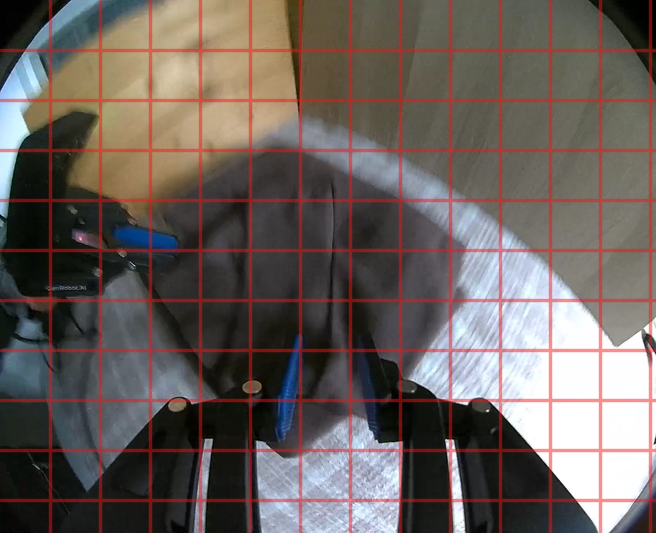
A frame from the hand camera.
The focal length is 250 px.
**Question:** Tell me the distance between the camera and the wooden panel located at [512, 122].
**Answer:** 19.1 cm.

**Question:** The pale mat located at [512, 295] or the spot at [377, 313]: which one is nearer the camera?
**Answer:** The spot at [377, 313].

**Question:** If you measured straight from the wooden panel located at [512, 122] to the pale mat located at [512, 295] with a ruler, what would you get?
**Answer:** 20.0 cm.

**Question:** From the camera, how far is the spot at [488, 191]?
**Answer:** 27.6 cm.

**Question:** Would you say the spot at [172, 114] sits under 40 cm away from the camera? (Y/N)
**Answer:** Y.

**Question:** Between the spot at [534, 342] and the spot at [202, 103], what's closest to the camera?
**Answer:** The spot at [534, 342].

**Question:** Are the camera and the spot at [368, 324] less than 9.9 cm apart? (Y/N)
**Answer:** N.

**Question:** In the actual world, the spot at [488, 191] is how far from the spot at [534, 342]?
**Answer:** 20.1 cm.

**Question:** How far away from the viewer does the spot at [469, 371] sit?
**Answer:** 19.1 cm.

